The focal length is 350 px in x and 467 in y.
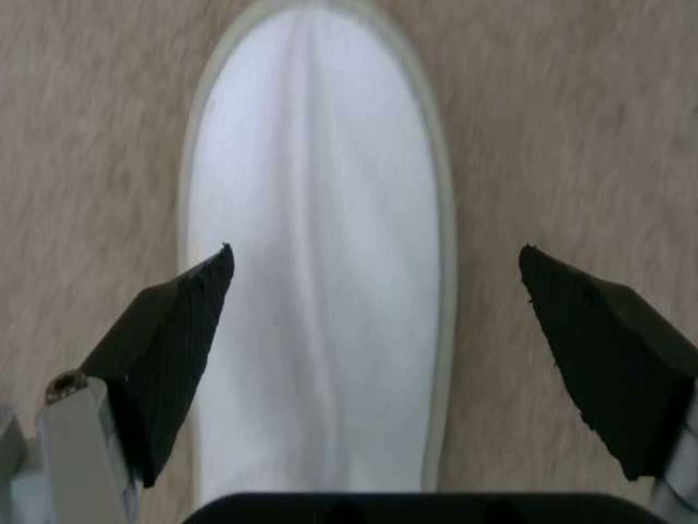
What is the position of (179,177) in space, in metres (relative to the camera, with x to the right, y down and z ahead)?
(-0.072, -0.026, 0.149)

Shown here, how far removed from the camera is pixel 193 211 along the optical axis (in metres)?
0.149

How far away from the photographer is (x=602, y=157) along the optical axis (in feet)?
0.415

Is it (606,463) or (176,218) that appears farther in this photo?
(176,218)

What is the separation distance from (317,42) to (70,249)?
127mm

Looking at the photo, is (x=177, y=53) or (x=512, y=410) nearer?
(x=512, y=410)

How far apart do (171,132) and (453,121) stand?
0.117 m

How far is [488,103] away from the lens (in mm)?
133

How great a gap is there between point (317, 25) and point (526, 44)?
0.081 metres

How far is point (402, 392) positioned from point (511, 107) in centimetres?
9.1

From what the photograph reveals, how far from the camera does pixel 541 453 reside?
123 mm

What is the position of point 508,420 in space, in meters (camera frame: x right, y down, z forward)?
(0.057, 0.043, 0.125)

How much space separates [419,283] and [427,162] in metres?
0.034

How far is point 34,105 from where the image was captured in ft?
0.527

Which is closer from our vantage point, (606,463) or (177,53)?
(606,463)

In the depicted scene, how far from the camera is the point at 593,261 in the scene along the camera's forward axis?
0.409ft

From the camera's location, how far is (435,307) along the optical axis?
0.428ft

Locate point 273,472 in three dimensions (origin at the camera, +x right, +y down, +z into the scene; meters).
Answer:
(-0.030, 0.063, 0.138)

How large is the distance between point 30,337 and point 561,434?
0.218 meters

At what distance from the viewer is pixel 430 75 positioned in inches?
5.37

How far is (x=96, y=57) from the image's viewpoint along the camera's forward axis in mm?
158
